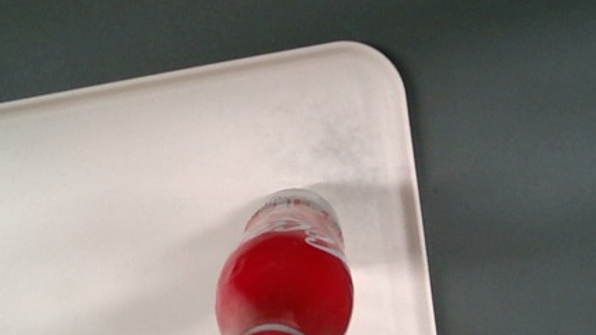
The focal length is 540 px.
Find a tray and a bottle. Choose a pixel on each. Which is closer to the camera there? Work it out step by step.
Tray: pixel (41, 240), depth ≈ 33.7 cm
Bottle: pixel (285, 282), depth ≈ 17.7 cm
Compare the depths: 17.7 < 33.7
Answer: bottle
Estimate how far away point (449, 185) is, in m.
0.321
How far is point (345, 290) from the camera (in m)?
0.193
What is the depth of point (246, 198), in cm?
32.6
